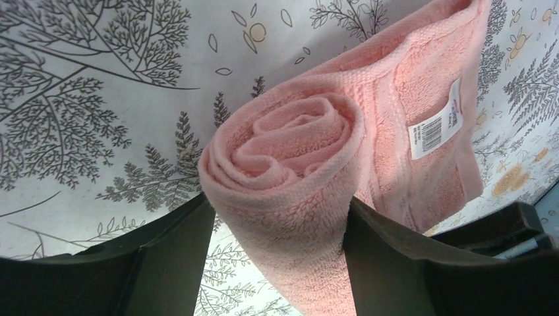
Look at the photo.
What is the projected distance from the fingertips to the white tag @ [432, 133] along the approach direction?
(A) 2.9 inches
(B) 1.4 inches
B
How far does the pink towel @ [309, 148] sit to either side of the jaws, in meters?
0.014 meters to the right
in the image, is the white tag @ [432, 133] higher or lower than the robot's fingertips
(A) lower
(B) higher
B
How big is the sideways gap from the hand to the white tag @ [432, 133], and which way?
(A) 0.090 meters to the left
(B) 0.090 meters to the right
B
